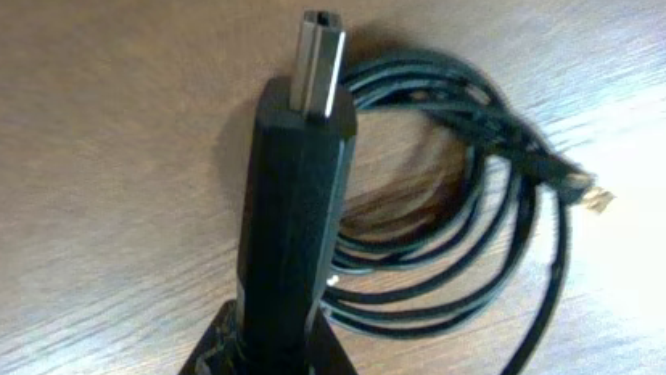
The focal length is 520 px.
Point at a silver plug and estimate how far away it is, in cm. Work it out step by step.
Position in the image: (322, 36)
Endpoints: (308, 117), (326, 12)
Apparent span = √((326 − 308)² + (117 − 12)²) = 107 px
Real span ≈ 1.3 cm
Distance = focal length × real span ÷ apparent span = 520 × 1.3 ÷ 107 = 6.3 cm
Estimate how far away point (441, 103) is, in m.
0.240
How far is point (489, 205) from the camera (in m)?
0.276
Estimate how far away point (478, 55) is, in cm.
25.7
